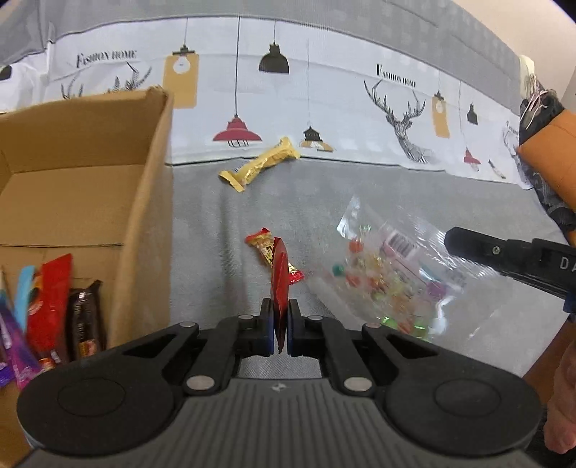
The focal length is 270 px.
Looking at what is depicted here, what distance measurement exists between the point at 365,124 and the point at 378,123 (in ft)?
0.12

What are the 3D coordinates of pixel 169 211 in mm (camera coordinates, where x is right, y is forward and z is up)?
(-117, 262, 30)

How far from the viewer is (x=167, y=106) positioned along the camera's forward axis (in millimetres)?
221

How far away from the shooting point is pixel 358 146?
0.47 metres

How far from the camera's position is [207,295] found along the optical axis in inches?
9.76

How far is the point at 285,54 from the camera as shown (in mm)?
412

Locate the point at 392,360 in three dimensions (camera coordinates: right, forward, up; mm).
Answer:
(32, 67, -35)

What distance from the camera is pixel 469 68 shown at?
1.705 ft

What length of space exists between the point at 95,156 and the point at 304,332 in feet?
1.08

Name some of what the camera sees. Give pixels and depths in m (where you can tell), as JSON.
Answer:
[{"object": "gold snack bar", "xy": [261, 165], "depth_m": 0.362}, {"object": "patterned sofa backrest", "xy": [323, 90], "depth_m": 0.453}, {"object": "red snack packet", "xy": [279, 277]}, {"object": "red-and-gold wrapped candy", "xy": [265, 245], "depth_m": 0.289}, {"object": "cardboard box", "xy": [144, 201], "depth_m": 0.144}]

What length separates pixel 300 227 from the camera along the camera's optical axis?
320 millimetres

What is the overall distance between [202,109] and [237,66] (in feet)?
0.34

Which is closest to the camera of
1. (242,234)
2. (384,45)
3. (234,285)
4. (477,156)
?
(234,285)

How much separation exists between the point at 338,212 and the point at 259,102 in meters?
0.24

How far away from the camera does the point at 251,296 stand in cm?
25.3

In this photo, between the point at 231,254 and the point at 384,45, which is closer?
the point at 231,254

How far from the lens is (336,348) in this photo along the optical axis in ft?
0.25

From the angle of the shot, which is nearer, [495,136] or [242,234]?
[242,234]
